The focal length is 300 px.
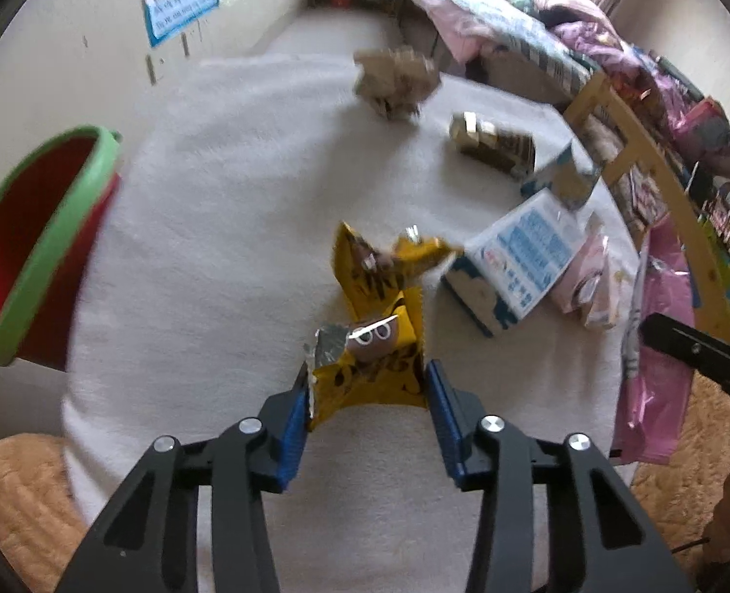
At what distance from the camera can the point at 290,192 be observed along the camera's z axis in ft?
0.63

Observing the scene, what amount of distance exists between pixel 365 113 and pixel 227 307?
0.21 metres

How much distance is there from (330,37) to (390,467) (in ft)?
6.10

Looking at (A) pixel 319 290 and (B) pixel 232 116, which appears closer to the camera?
(A) pixel 319 290

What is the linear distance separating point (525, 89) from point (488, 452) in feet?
2.51

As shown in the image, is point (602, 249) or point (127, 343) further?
point (602, 249)

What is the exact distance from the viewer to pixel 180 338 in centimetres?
14.4

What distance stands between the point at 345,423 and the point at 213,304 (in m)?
0.10

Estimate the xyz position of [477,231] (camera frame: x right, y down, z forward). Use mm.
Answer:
(82, -48, 207)

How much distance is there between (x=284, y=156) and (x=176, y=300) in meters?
0.13

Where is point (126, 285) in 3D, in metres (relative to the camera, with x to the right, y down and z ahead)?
(-0.152, -0.006, 0.147)

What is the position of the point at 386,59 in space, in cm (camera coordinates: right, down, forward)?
(1.5, -18.4, 18.0)

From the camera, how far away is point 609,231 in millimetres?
252

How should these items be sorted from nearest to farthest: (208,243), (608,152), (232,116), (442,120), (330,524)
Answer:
(330,524) → (208,243) → (232,116) → (442,120) → (608,152)

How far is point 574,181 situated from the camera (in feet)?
0.68

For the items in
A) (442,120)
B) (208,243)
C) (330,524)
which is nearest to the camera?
(330,524)

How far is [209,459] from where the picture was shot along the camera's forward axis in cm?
6.7

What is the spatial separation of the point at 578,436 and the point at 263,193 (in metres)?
0.21

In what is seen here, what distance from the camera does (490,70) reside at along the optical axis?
0.48 m

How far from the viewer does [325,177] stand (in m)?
0.20

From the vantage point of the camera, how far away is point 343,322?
0.542ft

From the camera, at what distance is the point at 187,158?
0.19 meters

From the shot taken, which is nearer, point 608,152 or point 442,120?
point 442,120
